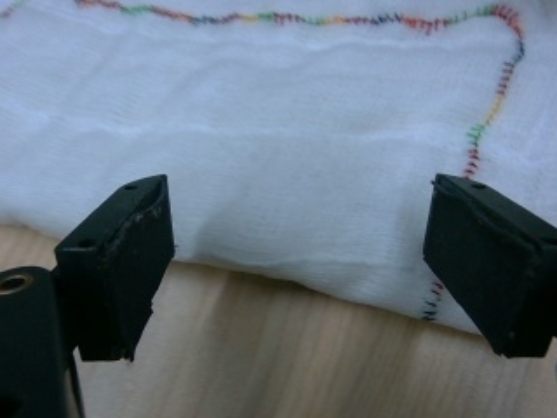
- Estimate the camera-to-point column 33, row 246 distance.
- It's roughly 5.2 inches from the lens.
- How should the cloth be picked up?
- Pinch its edge gently
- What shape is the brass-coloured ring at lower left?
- Round
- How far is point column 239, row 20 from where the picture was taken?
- The depth is 6.5 inches.
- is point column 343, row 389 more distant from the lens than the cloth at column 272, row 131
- no
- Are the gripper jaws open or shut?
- Open
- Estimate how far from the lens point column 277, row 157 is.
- Approximately 4.8 inches.
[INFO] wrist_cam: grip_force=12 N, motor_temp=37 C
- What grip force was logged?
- The logged grip force was 12 N.
